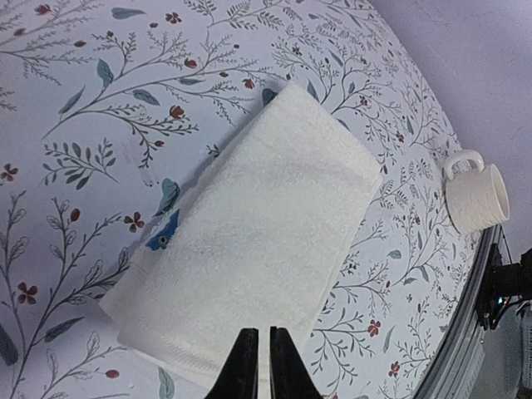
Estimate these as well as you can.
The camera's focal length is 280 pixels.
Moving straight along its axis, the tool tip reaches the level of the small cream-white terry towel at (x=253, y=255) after 89 millimetres.
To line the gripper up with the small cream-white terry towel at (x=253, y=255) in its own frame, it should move 7 millimetres left and 29 millimetres down.
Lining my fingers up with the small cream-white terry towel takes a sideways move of 7 millimetres left.
